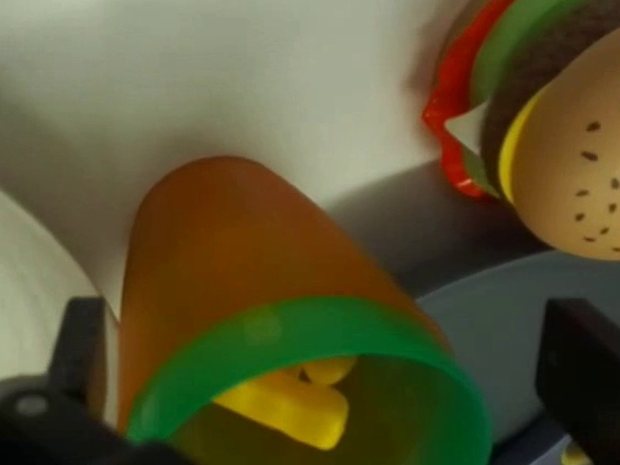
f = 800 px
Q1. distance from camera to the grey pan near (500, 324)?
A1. The camera is 297 mm from the grey pan near (500, 324).

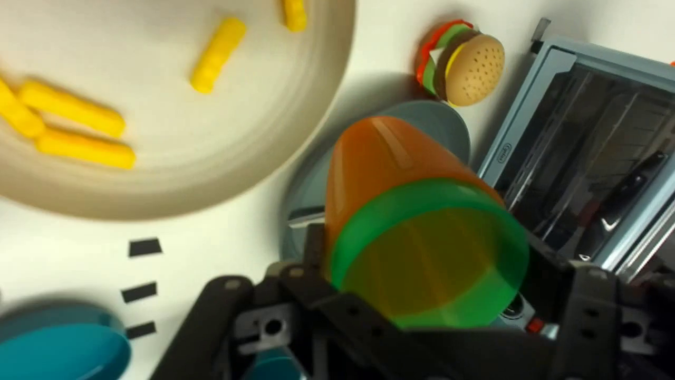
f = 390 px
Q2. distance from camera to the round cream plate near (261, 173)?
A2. The camera is 305 mm from the round cream plate near (261, 173).

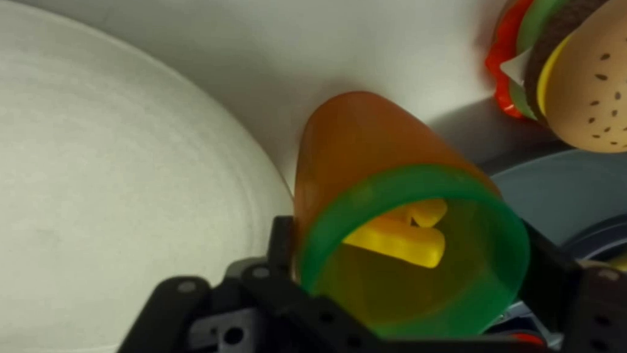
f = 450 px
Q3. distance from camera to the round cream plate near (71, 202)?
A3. The camera is 210 mm from the round cream plate near (71, 202).

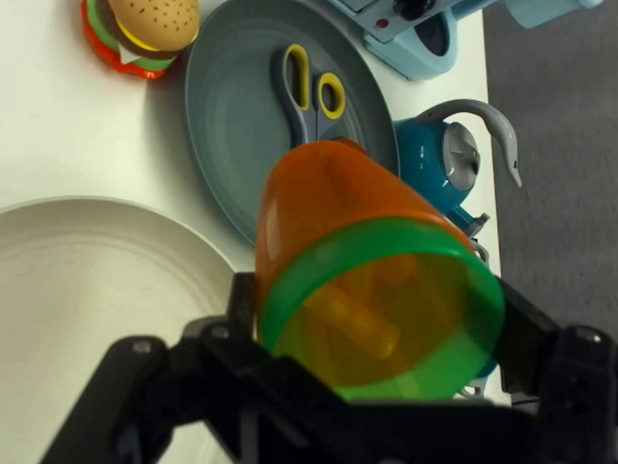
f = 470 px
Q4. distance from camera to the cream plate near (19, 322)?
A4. The camera is 255 mm from the cream plate near (19, 322).

